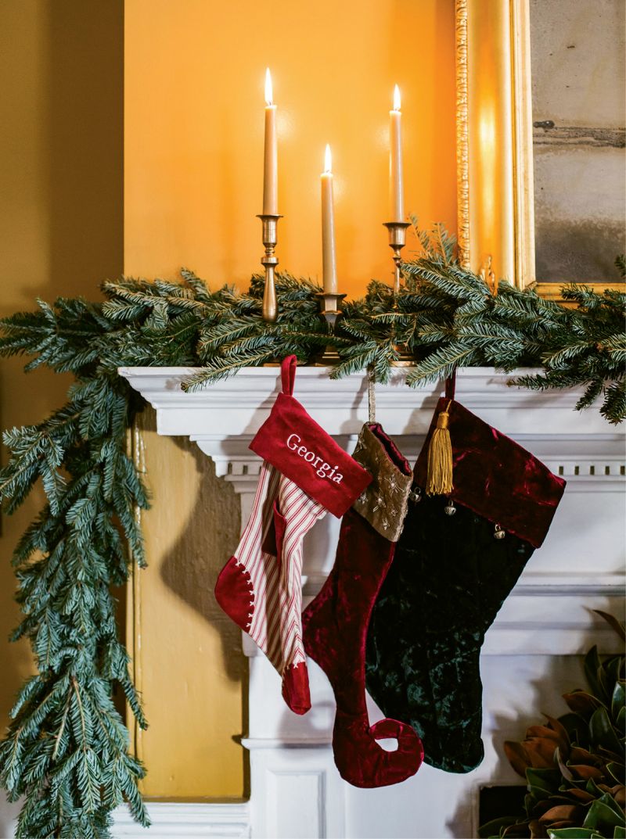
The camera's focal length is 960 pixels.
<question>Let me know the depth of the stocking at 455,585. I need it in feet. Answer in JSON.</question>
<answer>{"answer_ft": 4.5}</answer>
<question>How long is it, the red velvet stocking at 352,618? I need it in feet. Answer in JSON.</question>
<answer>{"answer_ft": 1.7}</answer>
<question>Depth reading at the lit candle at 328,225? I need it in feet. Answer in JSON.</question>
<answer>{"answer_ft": 4.6}</answer>
